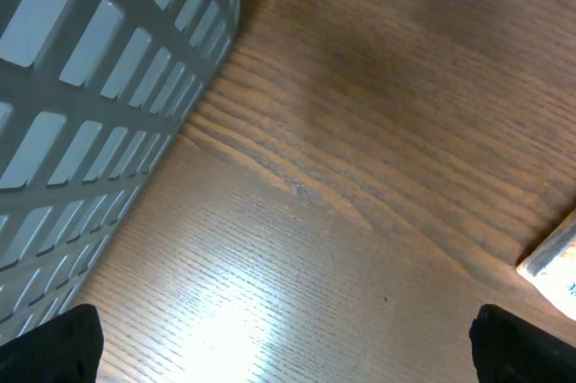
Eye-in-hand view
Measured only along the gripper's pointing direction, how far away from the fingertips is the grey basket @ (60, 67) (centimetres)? 5.0 centimetres in the pointing direction.
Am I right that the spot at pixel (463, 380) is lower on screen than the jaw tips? Yes.
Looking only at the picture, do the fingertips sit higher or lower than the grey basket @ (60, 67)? In the picture, the fingertips appear lower than the grey basket @ (60, 67).
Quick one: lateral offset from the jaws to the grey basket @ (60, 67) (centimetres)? My estimate is 6.7 centimetres left.
